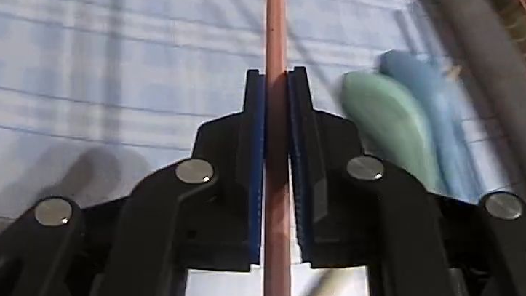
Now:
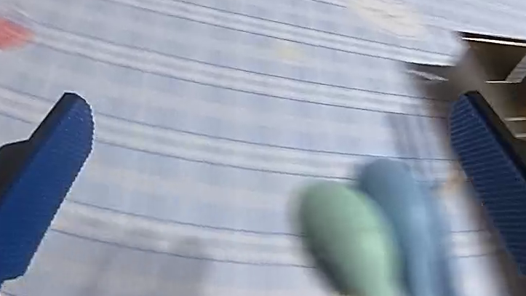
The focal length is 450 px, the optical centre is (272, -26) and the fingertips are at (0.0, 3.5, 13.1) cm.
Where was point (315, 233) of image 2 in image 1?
[365, 120]
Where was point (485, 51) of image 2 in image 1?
out of view
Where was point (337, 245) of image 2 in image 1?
[391, 129]
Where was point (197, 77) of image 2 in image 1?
out of view
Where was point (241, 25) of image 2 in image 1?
out of view
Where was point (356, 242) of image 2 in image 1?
[400, 127]
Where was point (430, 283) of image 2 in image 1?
[456, 164]
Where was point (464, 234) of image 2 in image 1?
[468, 123]
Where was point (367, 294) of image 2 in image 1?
[417, 174]
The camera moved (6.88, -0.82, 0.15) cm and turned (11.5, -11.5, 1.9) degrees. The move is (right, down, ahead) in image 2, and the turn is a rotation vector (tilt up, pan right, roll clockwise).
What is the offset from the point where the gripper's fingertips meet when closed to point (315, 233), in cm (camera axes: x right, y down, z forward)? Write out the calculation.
Match in image 1: (365, 120)
Lens distortion: noticeable, but triangulation still works here
Corrected for the turn = (365, 120) rotated by (-11.5, 11.5, -1.9) degrees = (487, 238)
Shift in x = 487 − 315 = 172 px
Pixels from centre = 487 − 272 = 215 px
Depth = (focal length × move right − pixels from centre × move ahead) / shift = (450 × 6.88 − 215 × 0.15) / 172 = (3096 − 32.25) / 172 = 3063.75 / 172 = 17.8 cm
Right of the camera ≈ 2.0 cm
Down from the camera ≈ 11.7 cm
Offset = (right, down, depth) − fingertips = (2.0, 11.7, 17.8) − (0.0, 3.5, 13.1) = (2.0, 8.2, 4.7) cm
Between the fingers? no
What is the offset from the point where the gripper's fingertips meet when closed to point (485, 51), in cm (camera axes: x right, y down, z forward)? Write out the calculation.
Match in image 1: out of view, so can't triangulate
Depth ≈ 29.7 cm
Right of the camera ≈ 15.5 cm
Down from the camera ≈ 5.6 cm
Offset = (right, down, depth) − fingertips = (15.5, 5.6, 29.7) − (0.0, 3.5, 13.1) = (15.5, 2.1, 16.6) cm
Between the fingers? no
